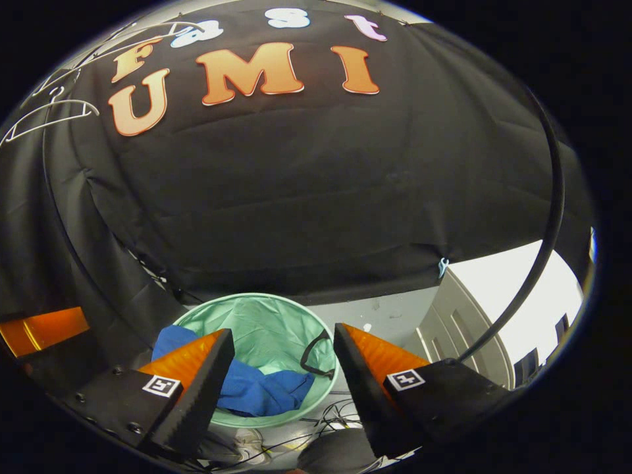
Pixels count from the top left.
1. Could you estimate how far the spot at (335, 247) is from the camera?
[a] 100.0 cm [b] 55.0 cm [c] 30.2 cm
[a]
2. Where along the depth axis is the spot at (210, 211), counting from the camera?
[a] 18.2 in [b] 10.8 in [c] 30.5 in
[c]
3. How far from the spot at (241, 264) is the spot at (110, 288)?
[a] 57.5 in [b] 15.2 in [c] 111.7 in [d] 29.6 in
[d]
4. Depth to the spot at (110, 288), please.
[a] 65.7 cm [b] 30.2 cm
[a]
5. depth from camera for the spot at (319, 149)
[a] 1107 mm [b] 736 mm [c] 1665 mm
[b]
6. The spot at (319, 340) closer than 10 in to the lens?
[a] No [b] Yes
[a]
